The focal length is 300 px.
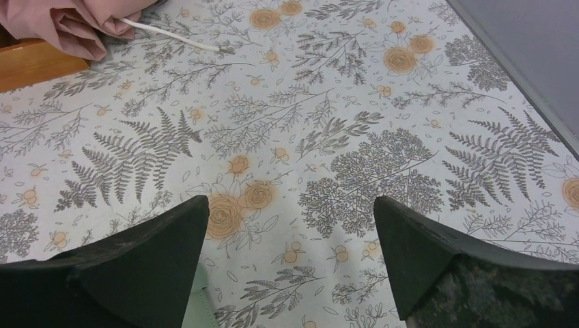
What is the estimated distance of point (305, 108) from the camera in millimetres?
334

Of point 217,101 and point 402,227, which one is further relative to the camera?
point 217,101

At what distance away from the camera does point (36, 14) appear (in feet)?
0.92

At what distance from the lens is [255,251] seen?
0.899 ft

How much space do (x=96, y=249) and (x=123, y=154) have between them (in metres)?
0.27

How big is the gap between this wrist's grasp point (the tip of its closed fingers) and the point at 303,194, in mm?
146

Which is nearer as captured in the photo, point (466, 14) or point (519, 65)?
point (519, 65)

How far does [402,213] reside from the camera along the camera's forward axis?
0.378ft

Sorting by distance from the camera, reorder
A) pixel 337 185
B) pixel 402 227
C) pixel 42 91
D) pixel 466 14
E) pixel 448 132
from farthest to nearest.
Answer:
pixel 466 14 → pixel 42 91 → pixel 448 132 → pixel 337 185 → pixel 402 227

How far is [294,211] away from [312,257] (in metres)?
0.05

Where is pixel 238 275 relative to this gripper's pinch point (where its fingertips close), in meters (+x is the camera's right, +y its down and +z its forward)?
(-0.048, 0.079, 0.116)

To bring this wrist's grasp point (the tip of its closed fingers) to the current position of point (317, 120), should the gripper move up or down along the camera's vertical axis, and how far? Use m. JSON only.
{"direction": "up", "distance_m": 0.070}

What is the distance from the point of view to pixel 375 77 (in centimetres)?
35.1

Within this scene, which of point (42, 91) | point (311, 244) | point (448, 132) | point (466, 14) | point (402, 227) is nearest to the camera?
point (402, 227)

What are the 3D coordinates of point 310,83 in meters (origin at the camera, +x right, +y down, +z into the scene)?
(0.021, -0.098, 0.347)

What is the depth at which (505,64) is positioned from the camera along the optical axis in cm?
36.0

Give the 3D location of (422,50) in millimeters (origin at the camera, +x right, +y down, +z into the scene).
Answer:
(163, -146, 367)

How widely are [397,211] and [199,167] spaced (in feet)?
0.77

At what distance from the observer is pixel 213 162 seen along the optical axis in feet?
1.01

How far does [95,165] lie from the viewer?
0.31 metres

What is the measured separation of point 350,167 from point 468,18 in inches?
10.92

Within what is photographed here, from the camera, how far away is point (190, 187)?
29.7cm

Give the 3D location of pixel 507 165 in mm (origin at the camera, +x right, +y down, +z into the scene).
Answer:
(226, -2, 307)

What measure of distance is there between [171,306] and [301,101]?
0.881 feet

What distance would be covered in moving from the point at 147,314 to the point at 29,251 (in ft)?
0.90

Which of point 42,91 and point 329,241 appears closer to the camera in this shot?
point 329,241

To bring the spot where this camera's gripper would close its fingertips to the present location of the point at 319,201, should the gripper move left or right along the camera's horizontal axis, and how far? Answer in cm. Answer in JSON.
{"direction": "right", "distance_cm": 2.8}
